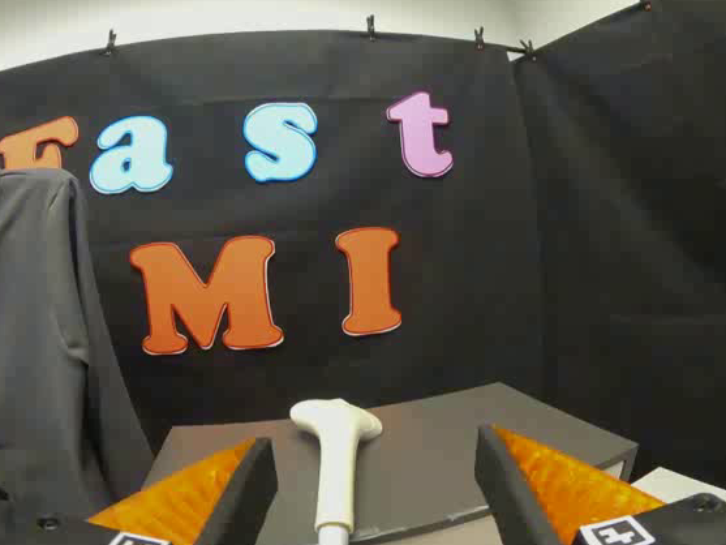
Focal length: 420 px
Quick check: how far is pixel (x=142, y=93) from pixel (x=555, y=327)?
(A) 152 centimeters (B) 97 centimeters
A
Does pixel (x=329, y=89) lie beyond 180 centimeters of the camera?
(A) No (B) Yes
A
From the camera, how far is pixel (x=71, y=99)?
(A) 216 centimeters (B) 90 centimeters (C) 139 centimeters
B
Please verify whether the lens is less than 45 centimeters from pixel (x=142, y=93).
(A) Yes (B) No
B
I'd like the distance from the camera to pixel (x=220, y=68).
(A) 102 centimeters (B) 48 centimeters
A
